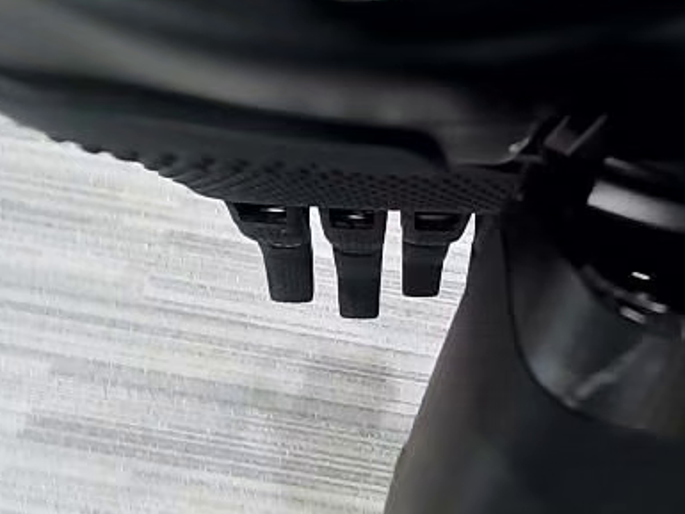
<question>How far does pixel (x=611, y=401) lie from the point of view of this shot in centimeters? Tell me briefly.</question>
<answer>Looks like 5.0 centimetres.</answer>
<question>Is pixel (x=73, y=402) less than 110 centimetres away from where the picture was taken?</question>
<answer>yes</answer>
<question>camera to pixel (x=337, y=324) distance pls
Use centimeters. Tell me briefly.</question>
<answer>The depth is 63.8 centimetres.</answer>
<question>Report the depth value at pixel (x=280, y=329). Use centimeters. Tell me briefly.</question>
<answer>64.1 centimetres from the camera.</answer>
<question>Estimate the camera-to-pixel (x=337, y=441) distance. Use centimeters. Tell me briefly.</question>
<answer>Maybe 57.8 centimetres.</answer>
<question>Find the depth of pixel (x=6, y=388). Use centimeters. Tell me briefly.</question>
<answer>Approximately 63.5 centimetres.</answer>
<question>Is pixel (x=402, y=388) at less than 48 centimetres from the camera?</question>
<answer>no</answer>
